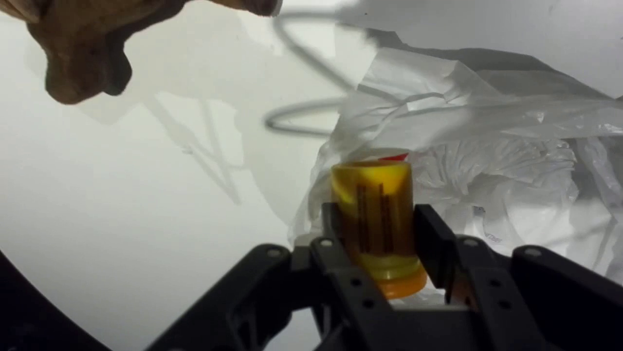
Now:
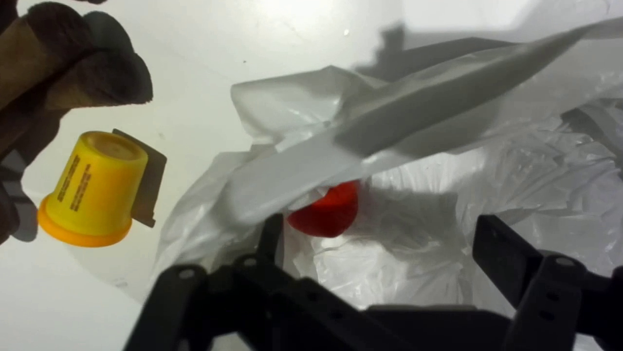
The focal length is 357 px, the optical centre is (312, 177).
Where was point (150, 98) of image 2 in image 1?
[276, 15]
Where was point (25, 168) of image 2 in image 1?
[131, 34]
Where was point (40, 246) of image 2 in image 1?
[119, 102]
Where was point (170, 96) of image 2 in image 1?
[291, 20]
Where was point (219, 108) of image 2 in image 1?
[327, 43]
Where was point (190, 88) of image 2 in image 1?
[310, 19]
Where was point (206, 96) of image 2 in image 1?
[321, 30]
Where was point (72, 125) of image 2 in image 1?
[193, 12]
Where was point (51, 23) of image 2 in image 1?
out of view
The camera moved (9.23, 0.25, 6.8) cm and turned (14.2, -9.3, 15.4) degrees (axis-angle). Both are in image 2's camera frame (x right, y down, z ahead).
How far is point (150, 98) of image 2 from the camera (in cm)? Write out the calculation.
Match in image 1: (276, 15)
Lens distortion: small
Without the rotation = (276, 15) rotated by (-14.2, 9.3, -15.4) degrees = (307, 119)
Parallax in x = 307 − 150 = 157 px
Pixels from centre = 307 − 312 = -5 px
Depth = (focal length × move right − pixels from centre × move ahead) ÷ parallax = (357 × 9.23 − (-5) × 6.8) ÷ 157 = (3295.11 − (-34)) ÷ 157 = 3329.11 ÷ 157 = 21.2 cm
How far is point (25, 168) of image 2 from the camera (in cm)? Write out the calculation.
Match in image 1: (131, 34)
Lens distortion: small
Without the rotation = (131, 34) rotated by (-14.2, 9.3, -15.4) degrees = (189, 173)
Parallax in x = 189 − 25 = 164 px
Pixels from centre = 189 − 312 = -123 px
Depth = (focal length × move right − pixels from centre × move ahead) ÷ parallax = (357 × 9.23 − (-123) × 6.8) ÷ 164 = (3295.11 − (-836.4)) ÷ 164 = 4131.51 ÷ 164 = 25.2 cm
